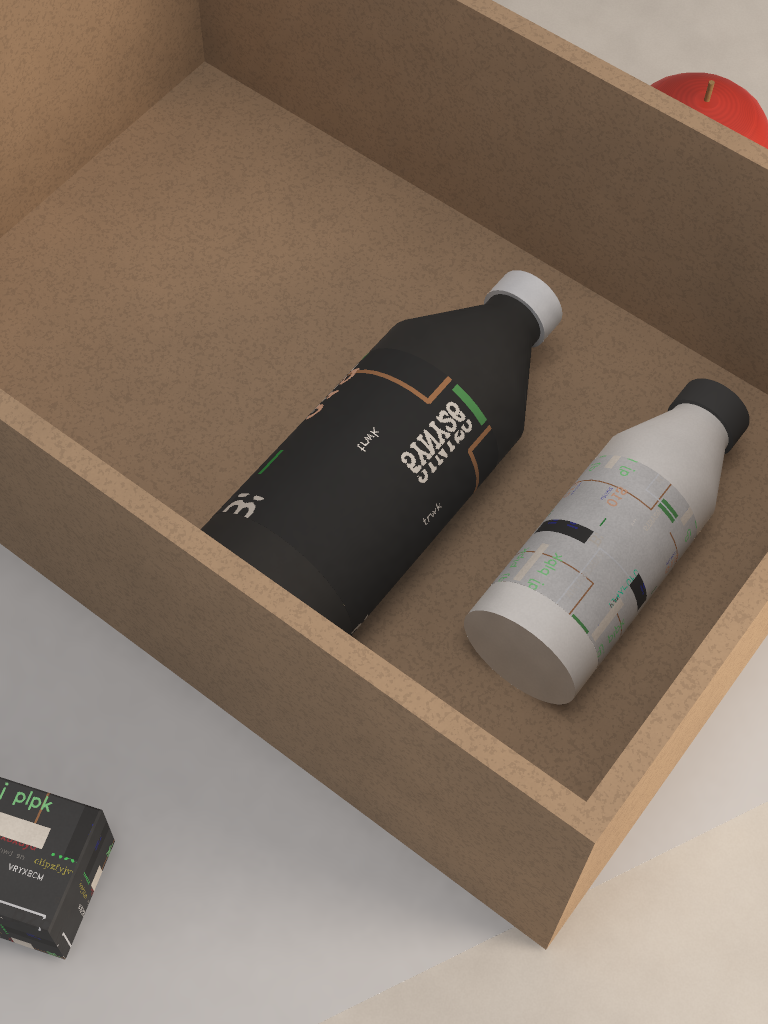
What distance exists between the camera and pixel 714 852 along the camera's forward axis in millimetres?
562

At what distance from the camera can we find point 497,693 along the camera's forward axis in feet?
1.927

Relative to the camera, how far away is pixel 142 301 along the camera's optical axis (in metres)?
0.675

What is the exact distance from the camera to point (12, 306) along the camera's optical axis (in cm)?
67.2

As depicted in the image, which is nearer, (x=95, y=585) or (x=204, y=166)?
(x=95, y=585)

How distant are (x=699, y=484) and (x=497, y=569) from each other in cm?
8.6

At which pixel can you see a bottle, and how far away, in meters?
[607, 546], 0.564 meters

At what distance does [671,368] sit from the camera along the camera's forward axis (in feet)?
2.181

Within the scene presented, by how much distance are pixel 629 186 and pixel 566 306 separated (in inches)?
2.91

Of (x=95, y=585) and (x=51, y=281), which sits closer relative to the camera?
(x=95, y=585)

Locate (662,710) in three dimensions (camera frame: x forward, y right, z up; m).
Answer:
(0.459, 0.083, -0.059)

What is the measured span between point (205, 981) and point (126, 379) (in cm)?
25.4

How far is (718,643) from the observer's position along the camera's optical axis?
18.54 inches

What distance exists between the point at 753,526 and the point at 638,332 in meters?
0.104

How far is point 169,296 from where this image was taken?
2.222ft

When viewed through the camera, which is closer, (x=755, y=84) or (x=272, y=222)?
(x=272, y=222)

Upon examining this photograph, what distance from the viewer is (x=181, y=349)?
66.3 centimetres

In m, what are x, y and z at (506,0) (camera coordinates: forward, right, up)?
(0.779, 0.062, 0.258)
